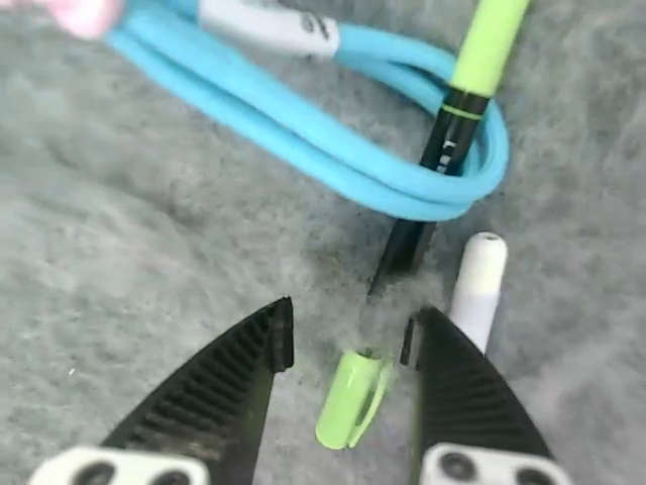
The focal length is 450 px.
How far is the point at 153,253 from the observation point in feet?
0.426

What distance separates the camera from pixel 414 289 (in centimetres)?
13.5

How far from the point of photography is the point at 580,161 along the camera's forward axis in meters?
0.119

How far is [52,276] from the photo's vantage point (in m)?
0.134

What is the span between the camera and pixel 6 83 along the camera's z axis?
0.111 meters

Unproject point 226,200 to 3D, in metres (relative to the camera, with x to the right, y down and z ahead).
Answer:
(-0.029, -0.011, 0.123)

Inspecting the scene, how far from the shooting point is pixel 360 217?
12.6 cm

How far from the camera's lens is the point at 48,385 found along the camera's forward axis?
0.151 meters

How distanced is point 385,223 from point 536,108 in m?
0.047

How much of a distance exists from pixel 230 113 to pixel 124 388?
10.8 centimetres

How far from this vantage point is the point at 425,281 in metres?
0.134

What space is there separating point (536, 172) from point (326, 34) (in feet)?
0.212

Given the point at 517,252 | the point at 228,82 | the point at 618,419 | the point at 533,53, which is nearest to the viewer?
the point at 228,82

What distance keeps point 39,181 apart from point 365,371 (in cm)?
10.6

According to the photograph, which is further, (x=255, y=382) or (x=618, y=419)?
(x=618, y=419)

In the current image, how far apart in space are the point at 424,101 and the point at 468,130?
0.046 ft

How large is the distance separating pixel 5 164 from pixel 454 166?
11.5 cm

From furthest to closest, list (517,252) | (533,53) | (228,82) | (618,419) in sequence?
1. (618,419)
2. (517,252)
3. (533,53)
4. (228,82)

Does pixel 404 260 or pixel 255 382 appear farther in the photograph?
pixel 404 260

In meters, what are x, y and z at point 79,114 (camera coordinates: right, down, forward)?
(-0.064, -0.032, 0.114)

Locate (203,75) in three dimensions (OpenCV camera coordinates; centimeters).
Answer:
(-2.4, -3.2, 8.6)

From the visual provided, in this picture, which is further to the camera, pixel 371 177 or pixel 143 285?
pixel 143 285

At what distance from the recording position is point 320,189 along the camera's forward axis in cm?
12.2
